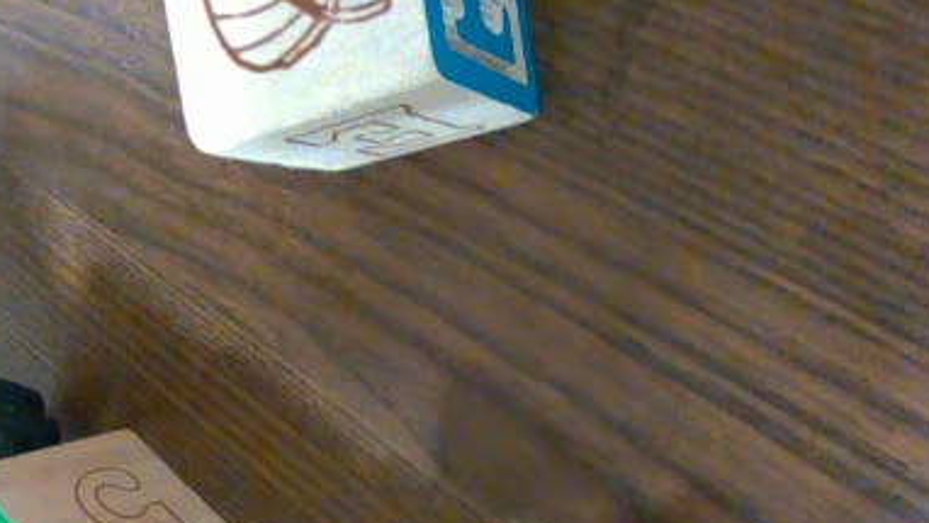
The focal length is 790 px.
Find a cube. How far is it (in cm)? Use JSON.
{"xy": [348, 20], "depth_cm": 7.8}
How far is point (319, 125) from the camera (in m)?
0.09
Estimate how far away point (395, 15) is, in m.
0.08
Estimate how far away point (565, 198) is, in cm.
10.2
